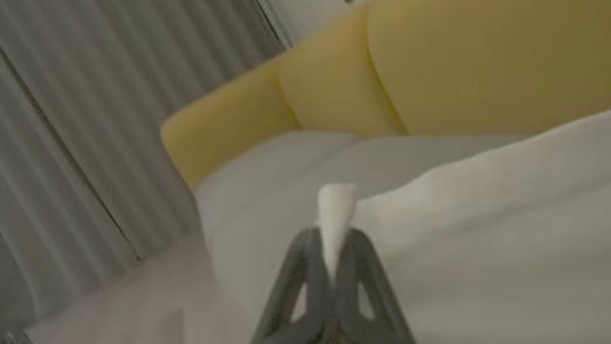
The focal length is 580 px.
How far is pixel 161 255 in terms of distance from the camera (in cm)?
330.6

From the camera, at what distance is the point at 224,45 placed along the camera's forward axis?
337.2 centimetres

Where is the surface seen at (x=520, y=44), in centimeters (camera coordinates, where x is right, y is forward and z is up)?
(34.2, 90.3, 20.4)

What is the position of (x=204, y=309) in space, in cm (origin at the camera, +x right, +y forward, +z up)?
(-35.4, 204.6, -47.7)

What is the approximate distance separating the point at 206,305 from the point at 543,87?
148.8 cm

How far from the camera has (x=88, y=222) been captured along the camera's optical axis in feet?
10.846

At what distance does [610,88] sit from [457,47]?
15.00 inches

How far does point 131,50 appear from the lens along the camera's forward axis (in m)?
3.278

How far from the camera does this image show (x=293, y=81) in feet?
8.438

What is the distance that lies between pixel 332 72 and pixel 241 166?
1.601 ft

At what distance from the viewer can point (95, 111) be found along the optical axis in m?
3.272

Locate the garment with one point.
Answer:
(577, 313)

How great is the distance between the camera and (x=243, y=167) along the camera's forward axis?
209.9cm

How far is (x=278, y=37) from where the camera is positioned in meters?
3.420

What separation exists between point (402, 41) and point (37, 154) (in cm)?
256.1
